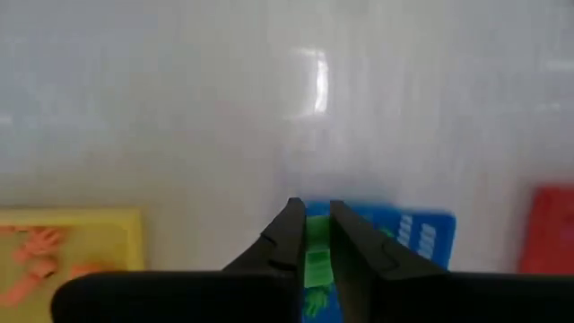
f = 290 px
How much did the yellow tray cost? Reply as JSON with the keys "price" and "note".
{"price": null, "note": "I can't tell the price from a photo"}

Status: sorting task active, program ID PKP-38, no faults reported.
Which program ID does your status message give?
The program ID is PKP-38.

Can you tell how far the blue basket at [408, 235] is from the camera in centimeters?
Somewhere near 21.0 cm.

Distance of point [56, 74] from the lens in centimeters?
That's 17.9 cm.

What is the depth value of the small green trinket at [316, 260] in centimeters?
Somewhere near 9.4 cm.

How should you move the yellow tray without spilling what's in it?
Keep it level and move slowly.

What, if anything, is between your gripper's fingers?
A small green block-like object is between my fingers.

